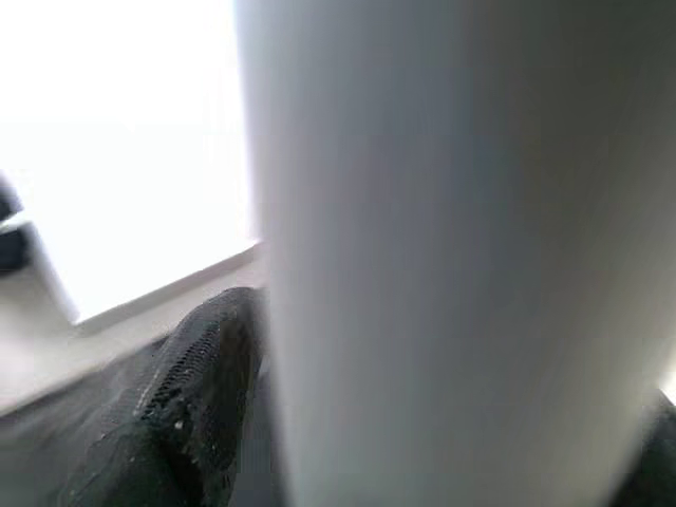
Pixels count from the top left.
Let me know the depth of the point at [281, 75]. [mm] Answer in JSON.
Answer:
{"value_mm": 39}
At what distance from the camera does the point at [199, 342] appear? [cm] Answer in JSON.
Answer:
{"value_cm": 6.8}
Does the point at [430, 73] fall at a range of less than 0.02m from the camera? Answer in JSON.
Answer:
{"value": false}
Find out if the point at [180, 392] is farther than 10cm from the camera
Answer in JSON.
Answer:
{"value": false}
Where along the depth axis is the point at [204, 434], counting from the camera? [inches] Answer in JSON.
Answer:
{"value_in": 2.5}
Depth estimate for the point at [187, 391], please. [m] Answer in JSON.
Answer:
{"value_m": 0.062}
